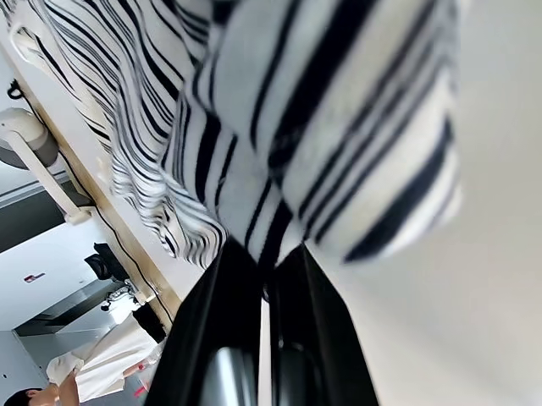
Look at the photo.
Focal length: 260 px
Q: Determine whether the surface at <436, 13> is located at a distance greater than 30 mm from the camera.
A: yes
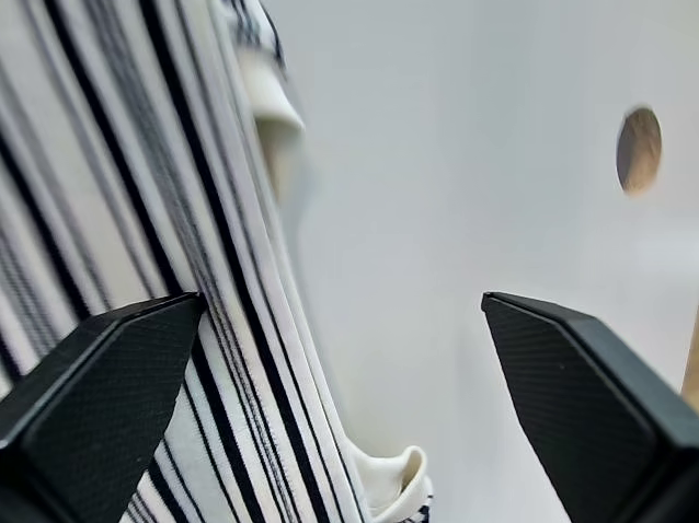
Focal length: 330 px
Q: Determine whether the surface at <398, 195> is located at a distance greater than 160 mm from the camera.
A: no
